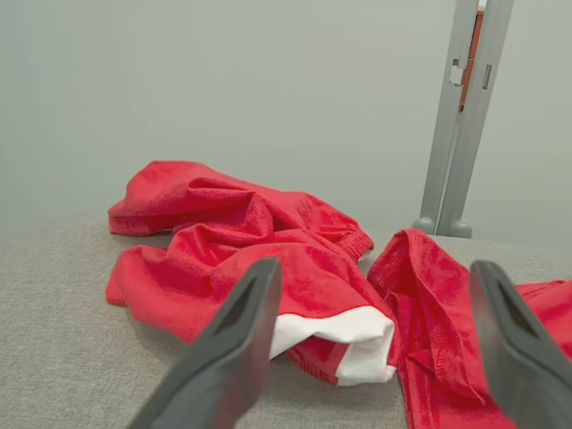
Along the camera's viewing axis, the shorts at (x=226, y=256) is 318 mm out.
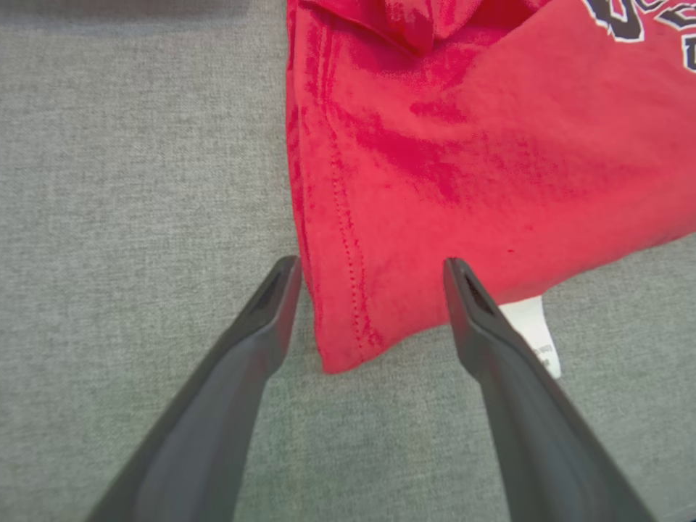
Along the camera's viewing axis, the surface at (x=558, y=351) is 129 mm out.
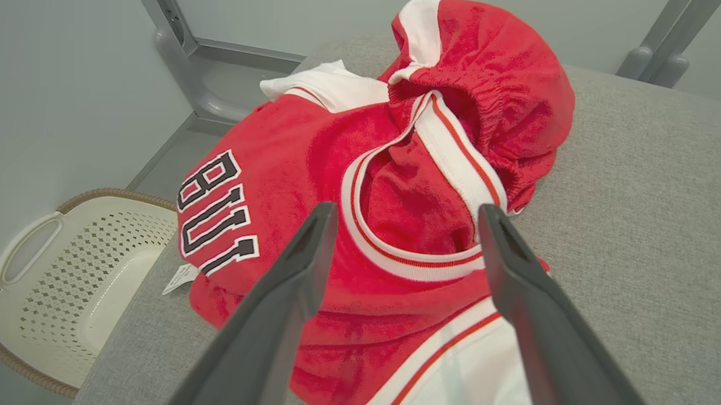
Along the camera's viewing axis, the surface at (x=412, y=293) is 172 mm out.
